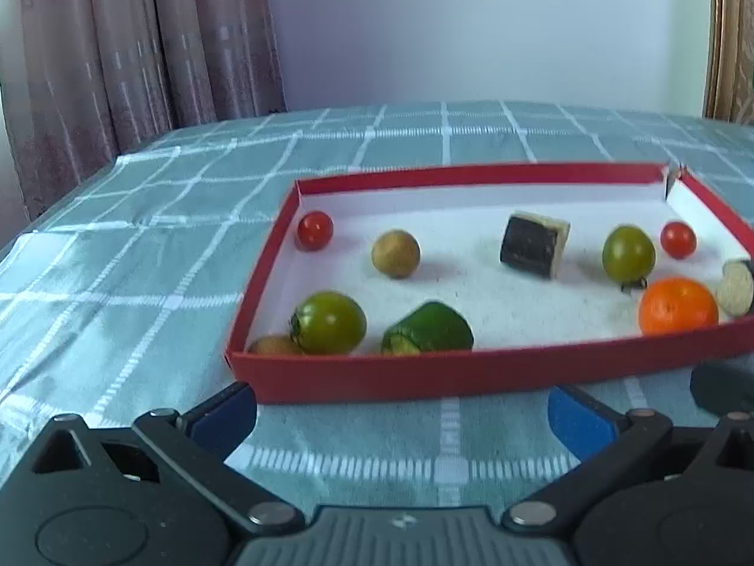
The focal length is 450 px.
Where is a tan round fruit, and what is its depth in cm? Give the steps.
Position in the image: (395, 254)
Edges: (375, 240), (417, 267)
Size in the image = √((417 - 375)² + (267 - 240)²) = 50 px
Physical size ≈ 3.0 cm
Depth = focal length · physical size / size in the image = 450 · 3.0 / 50 = 27.0 cm
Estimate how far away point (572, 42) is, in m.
0.990
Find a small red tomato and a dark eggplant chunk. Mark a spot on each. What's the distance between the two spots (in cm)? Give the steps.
Small red tomato: at (315, 231), depth ≈ 30.3 cm
Dark eggplant chunk: at (534, 245), depth ≈ 25.5 cm
Offset in the image plane ≈ 13.9 cm
Depth offset = 30.3 - 25.5 = 4.8 cm
Distance = √(offset in the image plane² + depth offset²) = √(13.9² + 4.8²) = 14.7 cm
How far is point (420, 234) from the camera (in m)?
0.322
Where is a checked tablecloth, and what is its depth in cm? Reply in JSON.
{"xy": [136, 211], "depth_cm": 40.3}
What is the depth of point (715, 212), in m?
0.286
